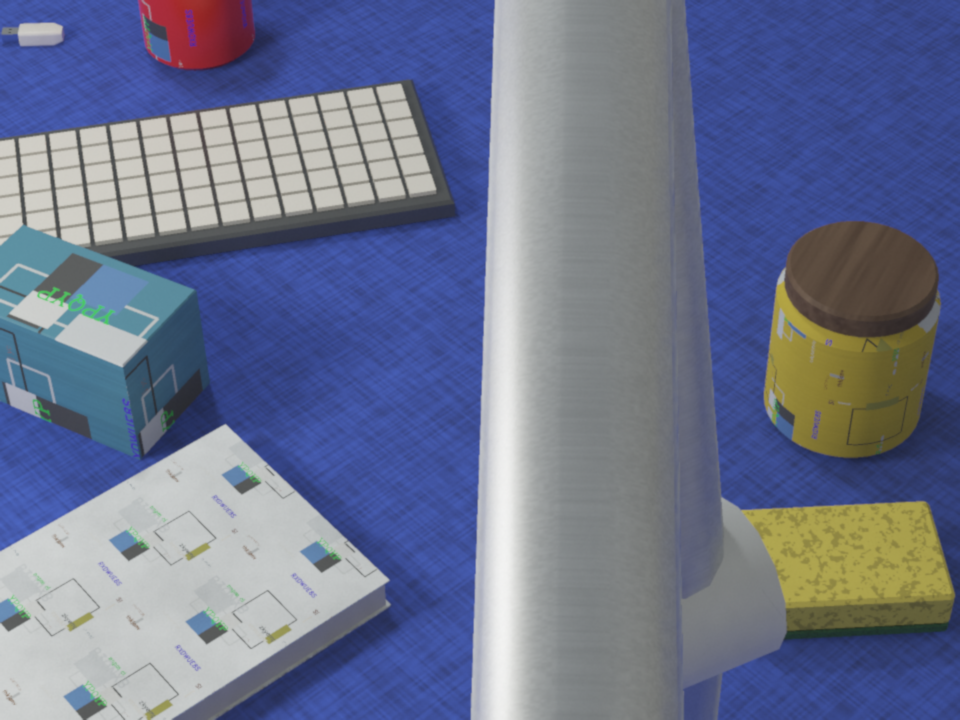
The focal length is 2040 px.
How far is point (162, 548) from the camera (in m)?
1.030
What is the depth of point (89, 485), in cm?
108.9
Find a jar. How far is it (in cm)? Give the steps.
Location: (852, 339)
Edges: (832, 455), (871, 222)
Apparent span = √((871 − 832)² + (455 − 222)²) = 236 px
Physical span ≈ 12.5 cm
Depth = focal length × physical span ÷ apparent span = 2040 × 12.5 ÷ 236 = 108.1 cm
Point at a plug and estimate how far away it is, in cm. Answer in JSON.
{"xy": [34, 34], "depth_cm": 137.2}
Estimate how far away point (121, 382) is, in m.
1.062
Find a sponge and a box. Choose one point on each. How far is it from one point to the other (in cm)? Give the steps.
Sponge: at (858, 568), depth ≈ 100.5 cm
Box: at (96, 342), depth ≈ 106.5 cm
Gap in the image plane ≈ 40.2 cm
Depth gap = 106.5 − 100.5 = 6.0 cm
Straight-line distance = √(gap in the image plane² + depth gap²) = √(40.2² + 6.0²) = 40.6 cm
